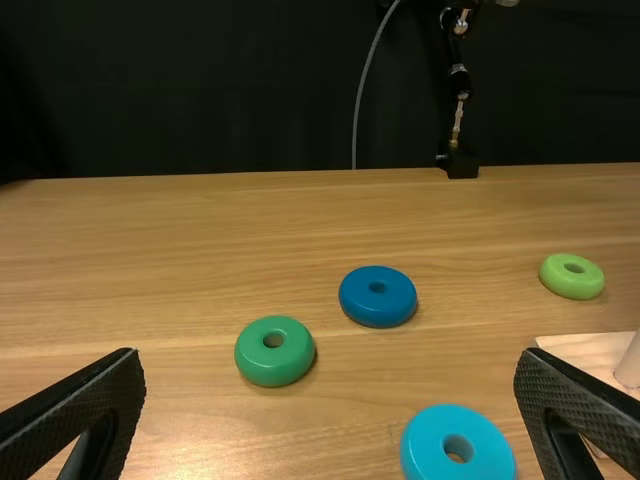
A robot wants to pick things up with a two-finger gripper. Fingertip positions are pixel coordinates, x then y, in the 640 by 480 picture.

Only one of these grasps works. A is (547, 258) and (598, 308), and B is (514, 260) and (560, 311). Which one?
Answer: A

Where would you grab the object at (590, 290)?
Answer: [[527, 267], [614, 297]]

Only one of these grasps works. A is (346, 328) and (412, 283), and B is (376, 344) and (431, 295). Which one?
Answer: A

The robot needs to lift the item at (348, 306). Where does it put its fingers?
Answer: [[328, 294], [427, 306]]

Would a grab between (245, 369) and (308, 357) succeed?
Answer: No

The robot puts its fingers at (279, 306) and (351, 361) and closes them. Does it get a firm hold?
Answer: No

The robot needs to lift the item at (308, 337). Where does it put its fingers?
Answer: [[220, 363], [327, 349]]

